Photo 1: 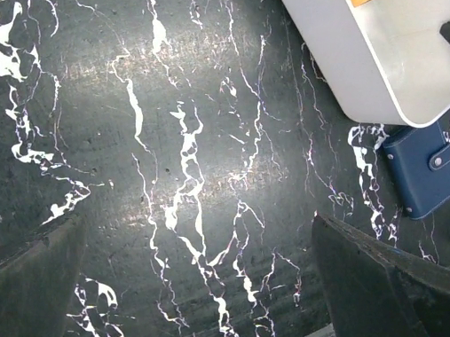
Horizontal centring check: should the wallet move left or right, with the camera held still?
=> Left.
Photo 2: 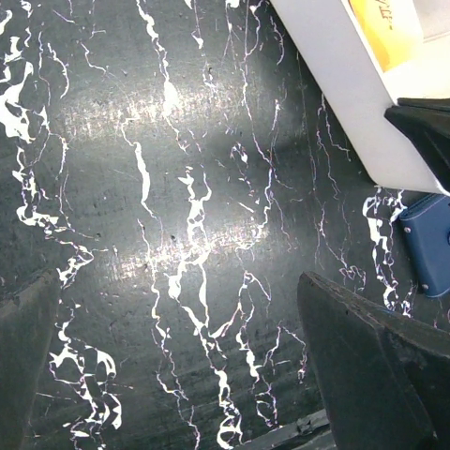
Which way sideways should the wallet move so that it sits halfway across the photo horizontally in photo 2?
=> Left.
